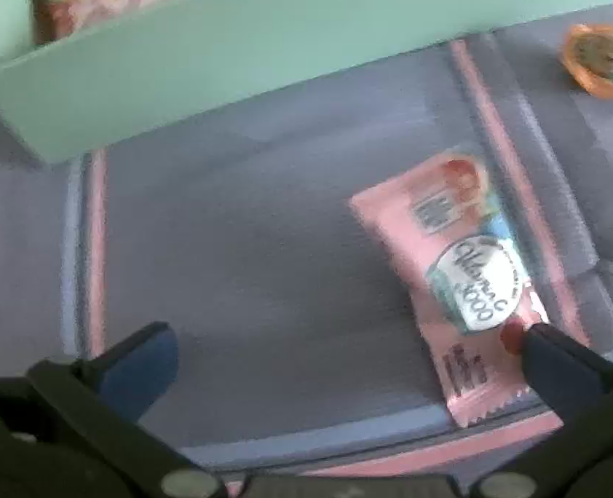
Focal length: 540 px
- Distance of the surface at <96, 319> from the lens?
- 178 millimeters
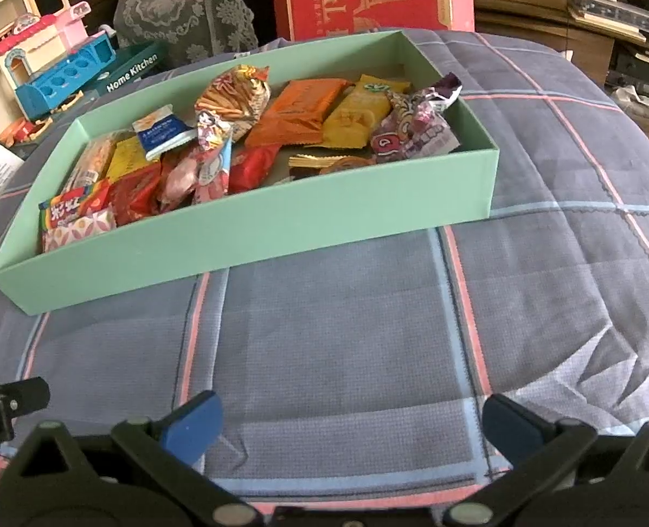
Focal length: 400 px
- Distance of the surface at <132, 40> from the lens?
- 1009 millimeters
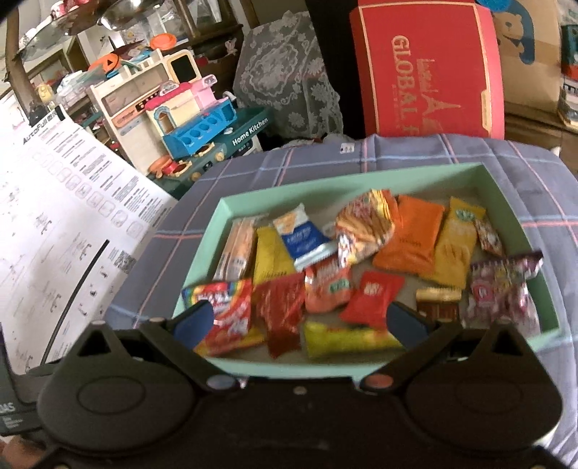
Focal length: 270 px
- Distance of the surface at <111, 118> from the lens?
- 637 millimeters
